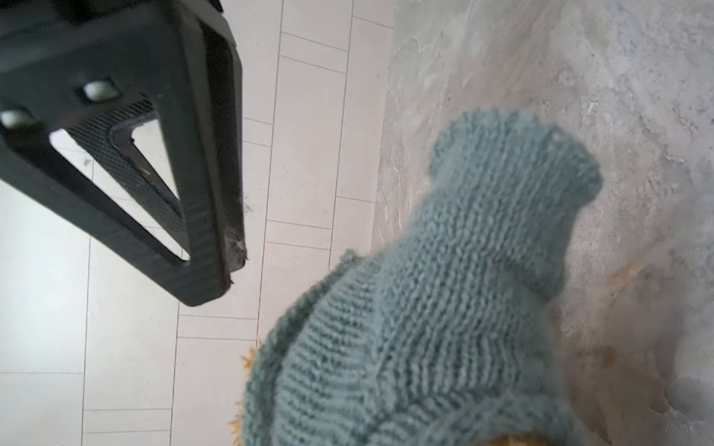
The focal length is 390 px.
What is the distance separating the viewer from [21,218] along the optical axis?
68.6 centimetres

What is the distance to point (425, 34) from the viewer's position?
59.6cm

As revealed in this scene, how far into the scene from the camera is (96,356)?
695 mm

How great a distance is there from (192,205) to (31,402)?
2.545 ft

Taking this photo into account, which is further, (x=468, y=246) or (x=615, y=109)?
(x=615, y=109)

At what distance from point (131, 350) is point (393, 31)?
2.327ft

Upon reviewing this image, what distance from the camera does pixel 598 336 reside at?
0.659 feet

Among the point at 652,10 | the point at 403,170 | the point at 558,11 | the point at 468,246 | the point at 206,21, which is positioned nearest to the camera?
the point at 468,246

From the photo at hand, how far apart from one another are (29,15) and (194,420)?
753 millimetres

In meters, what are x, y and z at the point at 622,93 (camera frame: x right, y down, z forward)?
(0.153, -0.069, 0.218)

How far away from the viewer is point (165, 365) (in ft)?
2.336

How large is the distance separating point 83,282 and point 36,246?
0.078 metres

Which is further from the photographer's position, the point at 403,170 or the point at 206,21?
the point at 403,170

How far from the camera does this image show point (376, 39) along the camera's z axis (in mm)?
803

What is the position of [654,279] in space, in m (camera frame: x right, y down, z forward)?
(0.149, 0.026, 0.175)

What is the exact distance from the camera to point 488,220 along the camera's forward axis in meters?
0.082

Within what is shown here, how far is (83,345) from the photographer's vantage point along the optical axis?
27.25 inches
